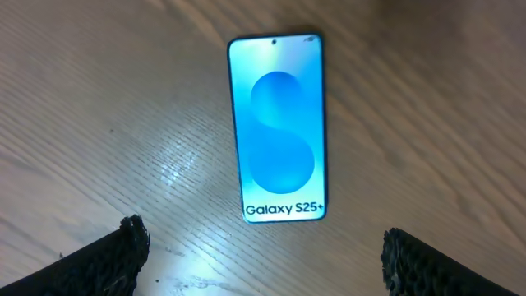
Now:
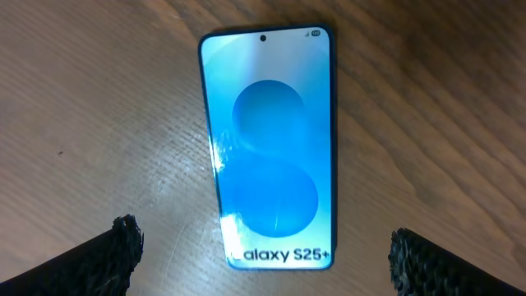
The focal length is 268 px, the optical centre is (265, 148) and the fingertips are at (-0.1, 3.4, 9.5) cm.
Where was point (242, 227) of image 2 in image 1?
[255, 186]
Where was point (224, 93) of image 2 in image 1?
[245, 81]
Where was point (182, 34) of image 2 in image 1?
[214, 38]
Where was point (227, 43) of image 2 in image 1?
[248, 45]
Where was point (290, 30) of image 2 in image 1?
[294, 36]
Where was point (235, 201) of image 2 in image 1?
[250, 165]
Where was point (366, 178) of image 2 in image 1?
[348, 146]
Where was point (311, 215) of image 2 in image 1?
[308, 175]
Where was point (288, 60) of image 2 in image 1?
[291, 57]
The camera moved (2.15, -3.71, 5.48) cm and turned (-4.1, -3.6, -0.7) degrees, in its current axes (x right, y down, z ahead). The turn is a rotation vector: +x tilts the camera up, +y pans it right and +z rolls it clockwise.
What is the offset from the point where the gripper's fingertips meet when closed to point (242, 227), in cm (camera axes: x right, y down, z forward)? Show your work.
Same point in image 1: (255, 186)
Lens distortion: small
With the camera's turn undone = (255, 186) rotated by (4.1, 3.6, 0.7) degrees = (272, 167)
Disparity in y = 167 − 227 = -60 px
Pixels from centre = 167 − 148 = 19 px
Depth = (focal length × move down − pixels from centre × move ahead) / disparity = (268 × (-3.71) − 19 × 5.48) / (-60) = (-994.28 − 104.12) / (-60) = -1098.4 / (-60) = 18.3 cm
Right of the camera = (x − centre x) × depth / focal length = (242 − 265) × 18.3 / 268 = -1.6 cm
Down from the camera = (y − centre y) × depth / focal length = (227 − 148) × 18.3 / 268 = 5.4 cm
Offset = (right, down, depth) − fingertips = (-1.6, 5.4, 18.3) − (-0.1, 3.4, 9.5) = (-1.5, 2.0, 8.8) cm
Would closing now pinch that exact spot? no
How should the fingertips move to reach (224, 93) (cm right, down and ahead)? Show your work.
Same point in image 1: (245, 81)
Lens distortion: small
With the camera's turn undone = (245, 81) rotated by (4.1, 3.6, 0.7) degrees = (263, 60)
Disparity in x = 263 − 224 = 39 px
Pixels from centre = 263 − 265 = -2 px
Depth = (focal length × move right − pixels from centre × move ahead) / disparity = (268 × 2.15 − (-2) × 5.48) / 39 = (576.2 − (-10.96)) / 39 = 587.16 / 39 = 15.1 cm
Right of the camera = (x − centre x) × depth / focal length = (224 − 265) × 15.1 / 268 = -2.3 cm
Down from the camera = (y − centre y) × depth / focal length = (93 − 148) × 15.1 / 268 = -3.1 cm
Offset = (right, down, depth) − fingertips = (-2.3, -3.1, 15.1) − (-0.1, 3.4, 9.5) = (-2.2, -6.5, 5.6) cm
Would closing now pinch that exact spot? no
